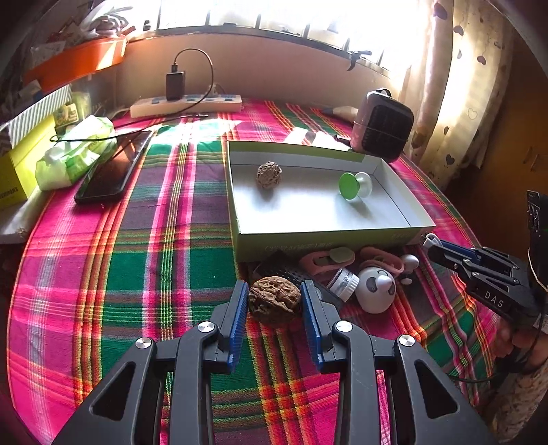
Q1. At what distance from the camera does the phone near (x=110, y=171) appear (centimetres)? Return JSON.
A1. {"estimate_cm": 20.3}

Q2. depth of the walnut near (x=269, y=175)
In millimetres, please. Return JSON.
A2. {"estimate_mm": 216}

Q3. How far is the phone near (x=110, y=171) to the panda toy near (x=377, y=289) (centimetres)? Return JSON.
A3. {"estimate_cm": 32.4}

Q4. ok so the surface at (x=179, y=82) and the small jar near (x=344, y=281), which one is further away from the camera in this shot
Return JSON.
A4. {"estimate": "surface at (x=179, y=82)"}

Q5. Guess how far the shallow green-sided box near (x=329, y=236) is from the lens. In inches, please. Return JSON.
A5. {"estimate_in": 6.5}

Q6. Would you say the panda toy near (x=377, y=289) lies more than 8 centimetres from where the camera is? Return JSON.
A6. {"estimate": true}

